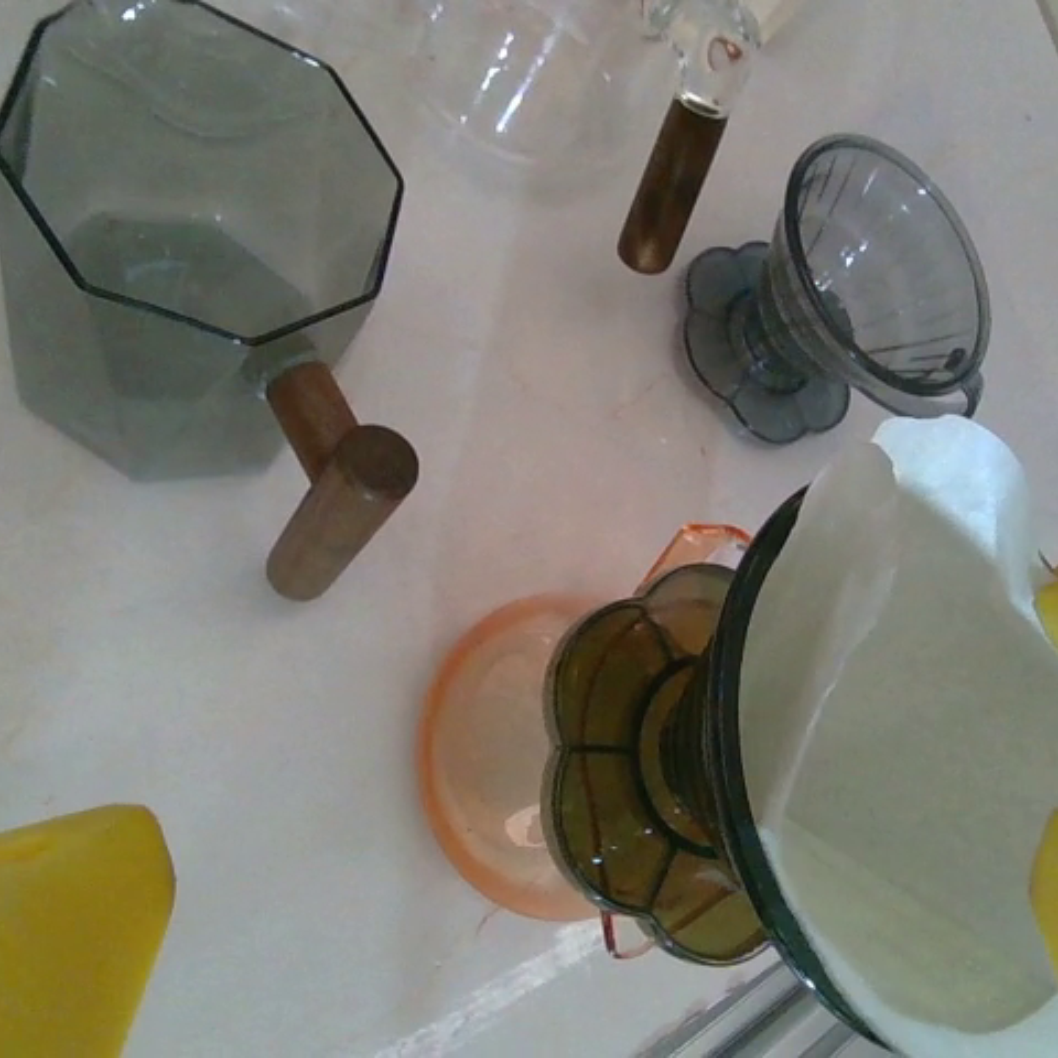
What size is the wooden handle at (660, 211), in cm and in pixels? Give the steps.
Actual size ≈ 5.7 cm
Endpoints: (638, 269), (699, 113)
Size in the image = √((699 - 638)² + (269 - 113)²) = 168 px
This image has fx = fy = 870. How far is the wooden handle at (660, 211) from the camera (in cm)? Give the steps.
Depth = focal length × actual size / size in the image = 870 × 5.7 / 168 = 29.5 cm
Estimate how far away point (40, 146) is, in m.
0.179
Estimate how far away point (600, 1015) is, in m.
0.284
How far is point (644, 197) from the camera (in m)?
0.308
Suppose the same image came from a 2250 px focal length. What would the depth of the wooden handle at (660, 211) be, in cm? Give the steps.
Depth = focal length × actual size / size in the image = 2250 × 5.7 / 168 = 76.3 cm
